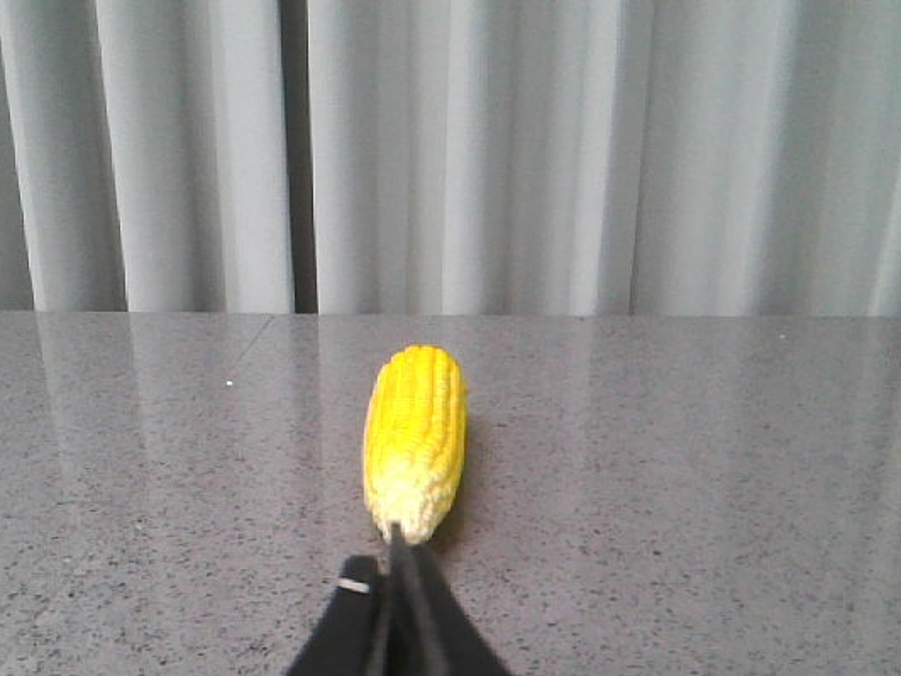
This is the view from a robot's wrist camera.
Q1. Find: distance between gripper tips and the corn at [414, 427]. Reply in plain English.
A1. The gap between the jaw tips and the corn at [414, 427] is about 24.7 cm.

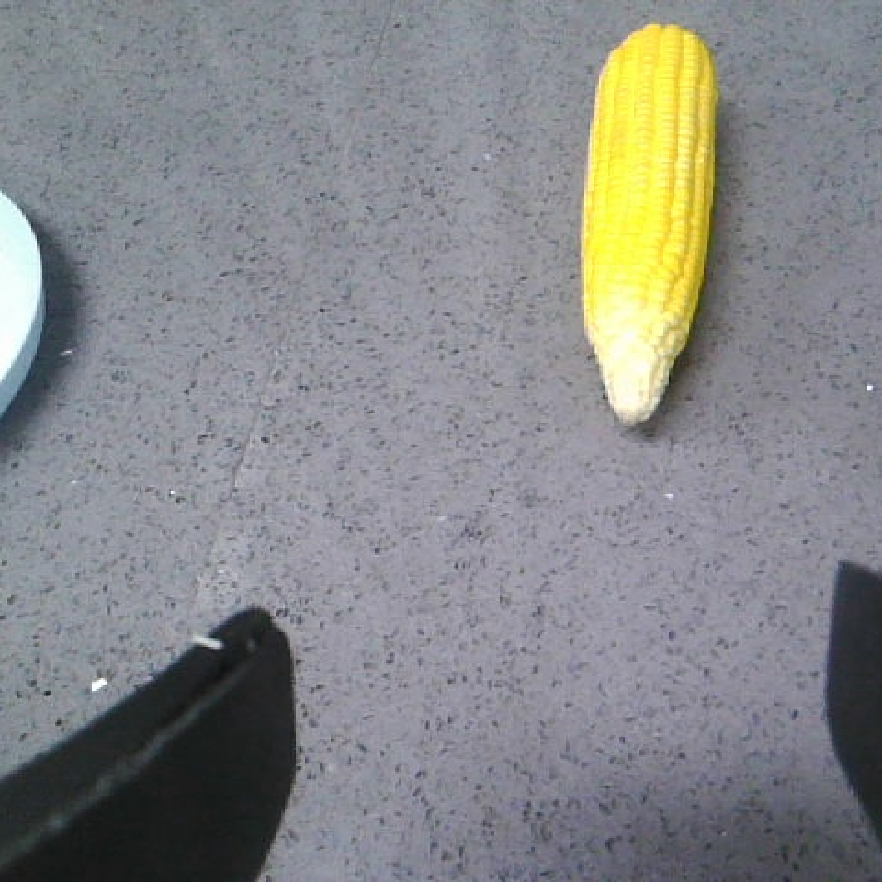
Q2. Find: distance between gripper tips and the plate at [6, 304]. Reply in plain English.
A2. The gap between the jaw tips and the plate at [6, 304] is about 31.5 cm.

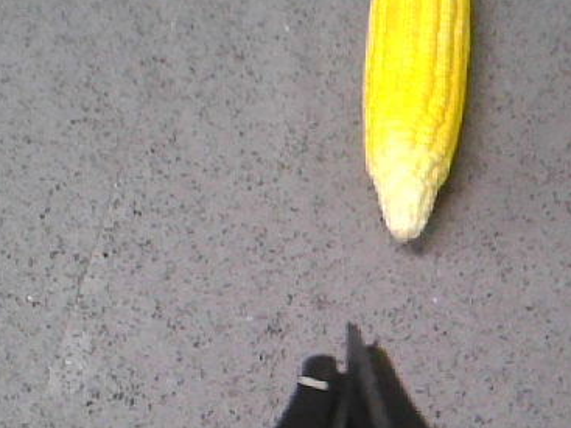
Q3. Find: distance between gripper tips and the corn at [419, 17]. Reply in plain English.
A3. The gap between the jaw tips and the corn at [419, 17] is about 26.8 cm.

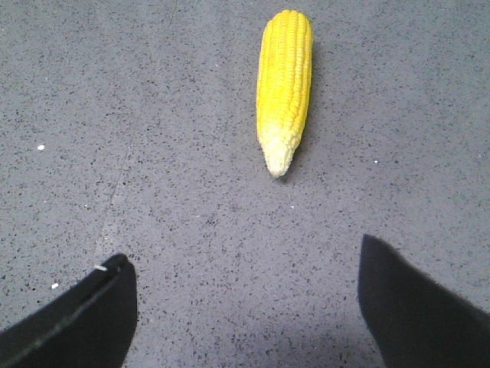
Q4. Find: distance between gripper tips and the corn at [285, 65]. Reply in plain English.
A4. The gap between the jaw tips and the corn at [285, 65] is about 25.3 cm.

